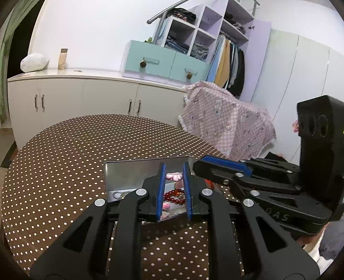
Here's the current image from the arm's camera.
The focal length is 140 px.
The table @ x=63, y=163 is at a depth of 7.6 inches.
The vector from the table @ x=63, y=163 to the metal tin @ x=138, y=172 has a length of 6.1 inches.
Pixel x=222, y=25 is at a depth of 38.8 inches.
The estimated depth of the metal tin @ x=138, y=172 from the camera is 7.5 inches.
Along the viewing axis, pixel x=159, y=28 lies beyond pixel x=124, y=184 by 23.3 inches.
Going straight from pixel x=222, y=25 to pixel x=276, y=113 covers 42.6 inches.
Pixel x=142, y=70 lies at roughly 35.6 inches from the camera.
